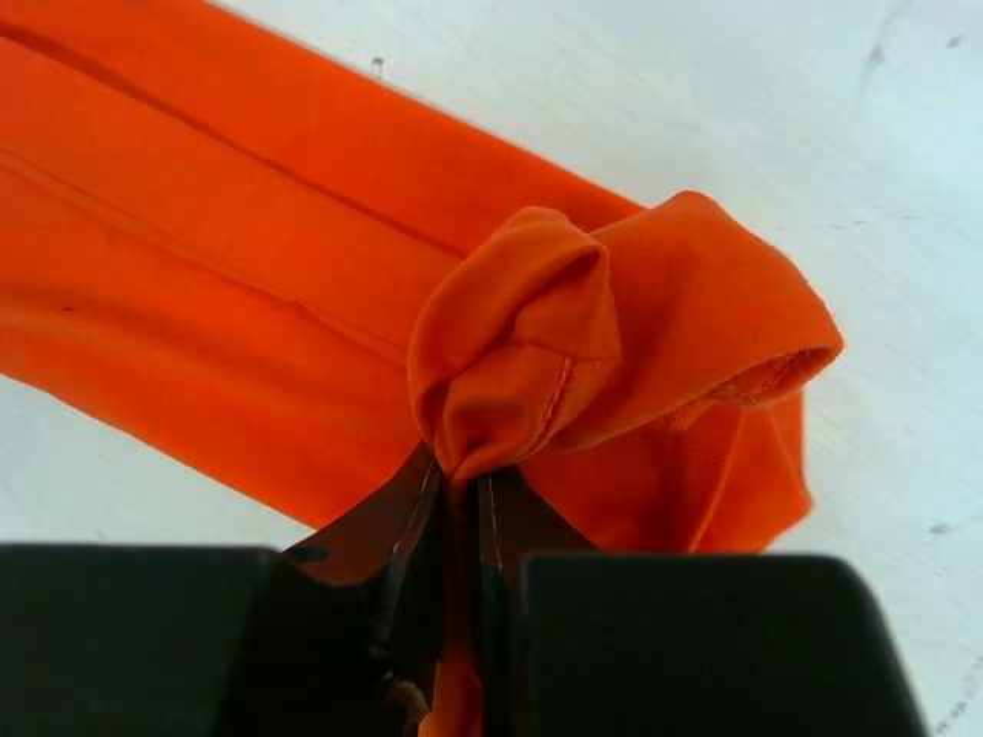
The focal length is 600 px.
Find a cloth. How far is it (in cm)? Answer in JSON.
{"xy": [254, 238], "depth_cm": 22.4}
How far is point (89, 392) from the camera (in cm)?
24.6
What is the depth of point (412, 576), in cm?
8.0
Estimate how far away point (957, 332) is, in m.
0.206
